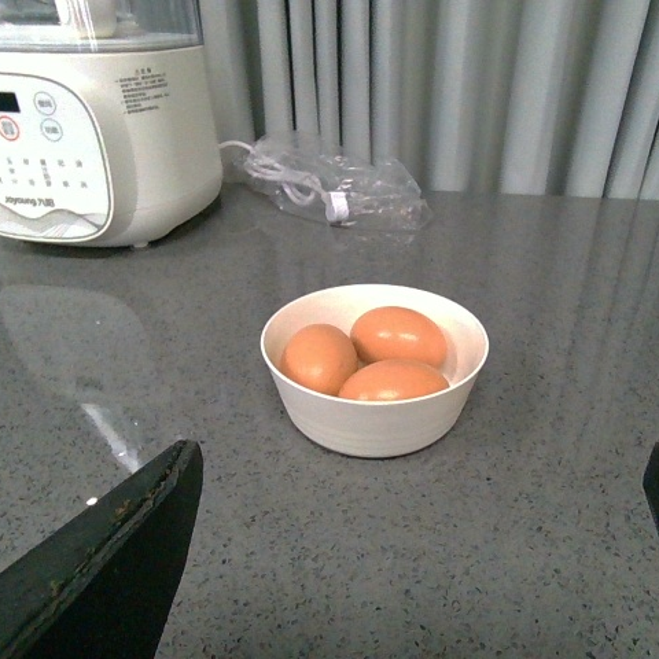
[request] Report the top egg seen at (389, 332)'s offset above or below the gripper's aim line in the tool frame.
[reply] 8.3 cm down.
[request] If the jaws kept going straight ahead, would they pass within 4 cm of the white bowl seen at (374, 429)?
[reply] No.
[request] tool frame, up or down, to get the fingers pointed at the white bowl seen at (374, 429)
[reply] Down.
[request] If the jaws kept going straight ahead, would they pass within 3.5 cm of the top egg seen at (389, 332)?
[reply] No.
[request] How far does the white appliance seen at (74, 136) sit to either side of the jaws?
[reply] 23.7 cm to the left.
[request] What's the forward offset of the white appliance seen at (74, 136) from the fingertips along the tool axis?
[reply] About 36.1 cm.
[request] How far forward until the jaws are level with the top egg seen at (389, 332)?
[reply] About 19.3 cm.
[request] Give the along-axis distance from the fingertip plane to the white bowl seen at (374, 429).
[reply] About 12.0 cm.
